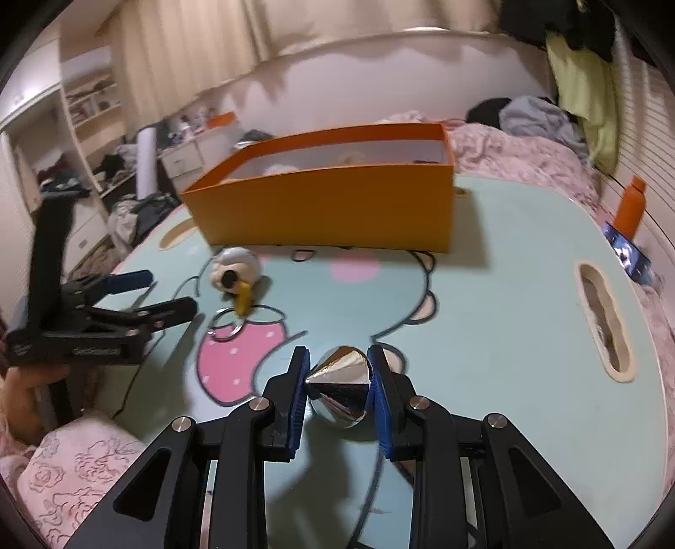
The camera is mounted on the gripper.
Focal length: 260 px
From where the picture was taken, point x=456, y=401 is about 10.5 cm away.
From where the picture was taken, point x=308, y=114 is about 127.1 cm away.
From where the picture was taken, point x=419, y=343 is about 13.2 cm away.
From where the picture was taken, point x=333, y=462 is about 9.7 cm away.
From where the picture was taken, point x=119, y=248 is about 137.1 cm away.
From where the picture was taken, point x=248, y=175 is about 30.1 cm away.
